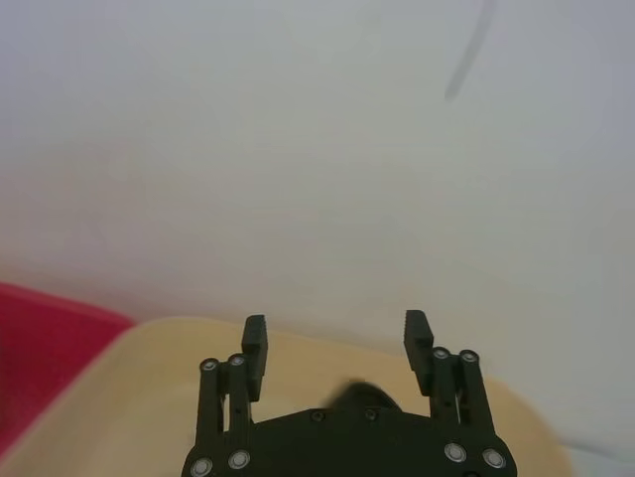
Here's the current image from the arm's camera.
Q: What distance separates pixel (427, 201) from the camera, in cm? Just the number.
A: 34.0
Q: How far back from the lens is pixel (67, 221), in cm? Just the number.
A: 42.0
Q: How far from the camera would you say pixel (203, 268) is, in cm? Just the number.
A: 41.0
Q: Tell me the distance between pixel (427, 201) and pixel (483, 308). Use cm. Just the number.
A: 11.8
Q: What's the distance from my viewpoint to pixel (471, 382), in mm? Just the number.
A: 134
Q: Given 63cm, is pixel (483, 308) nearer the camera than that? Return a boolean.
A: true
